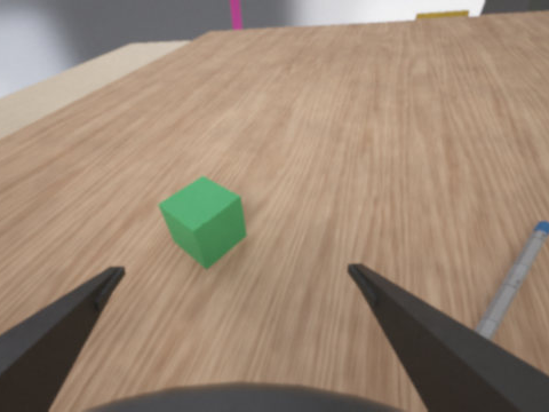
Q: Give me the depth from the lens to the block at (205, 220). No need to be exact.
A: 20 centimeters
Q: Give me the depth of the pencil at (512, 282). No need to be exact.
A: 21 centimeters
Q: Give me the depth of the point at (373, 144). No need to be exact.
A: 36 centimeters
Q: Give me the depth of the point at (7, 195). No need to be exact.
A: 31 centimeters
